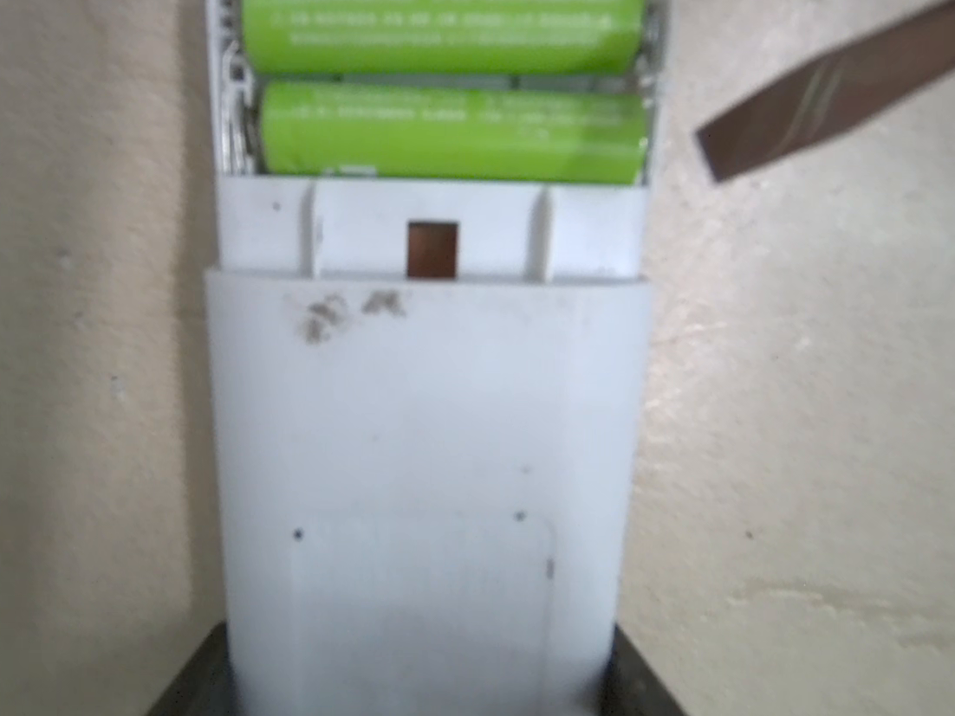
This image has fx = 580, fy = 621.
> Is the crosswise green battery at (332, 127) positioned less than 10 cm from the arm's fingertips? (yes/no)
yes
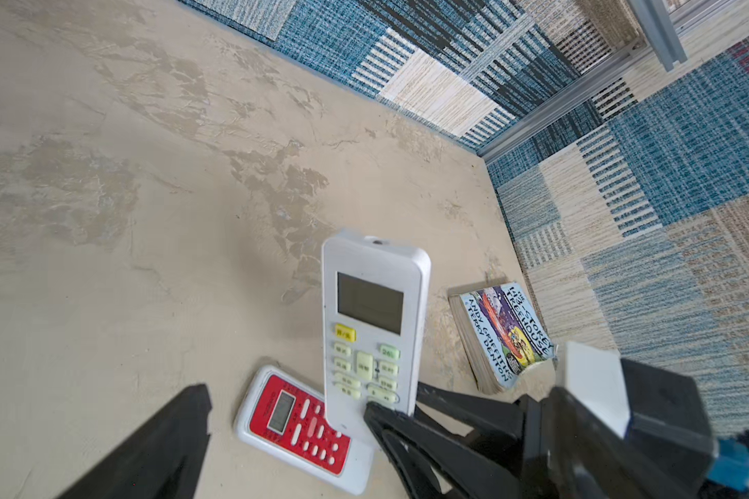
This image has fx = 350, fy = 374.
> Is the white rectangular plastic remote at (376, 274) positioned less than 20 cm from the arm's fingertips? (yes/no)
yes
